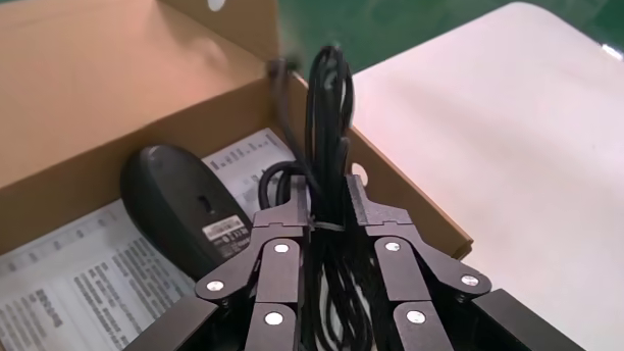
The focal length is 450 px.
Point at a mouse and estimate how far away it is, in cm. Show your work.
Position in the image: (174, 202)
Edges: (145, 237), (218, 177)
Size in pixels = √((218 − 145)² + (237 − 177)²) = 94 px
Real size ≈ 5.5 cm
Distance from the camera = focal length × real size / size in pixels = 450 × 5.5 / 94 = 26.3 cm
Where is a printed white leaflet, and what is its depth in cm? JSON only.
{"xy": [66, 300], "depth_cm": 24.6}
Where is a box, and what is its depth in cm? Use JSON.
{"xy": [37, 85], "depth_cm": 27.5}
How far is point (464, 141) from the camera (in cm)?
39.4
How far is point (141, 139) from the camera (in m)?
0.270
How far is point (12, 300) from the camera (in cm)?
24.1
